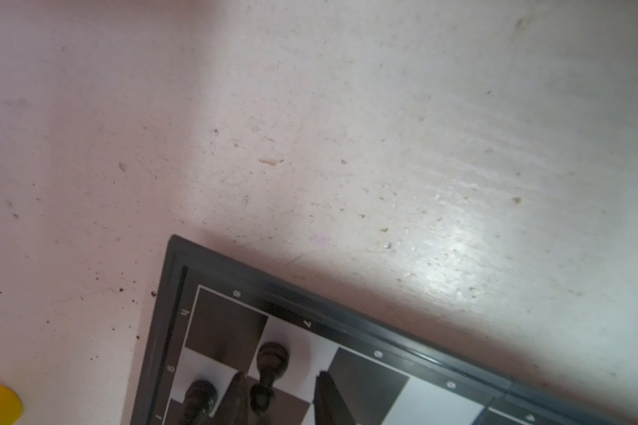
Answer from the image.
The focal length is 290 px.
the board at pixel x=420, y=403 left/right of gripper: Right.
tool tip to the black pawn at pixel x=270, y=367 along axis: 0.011 metres.
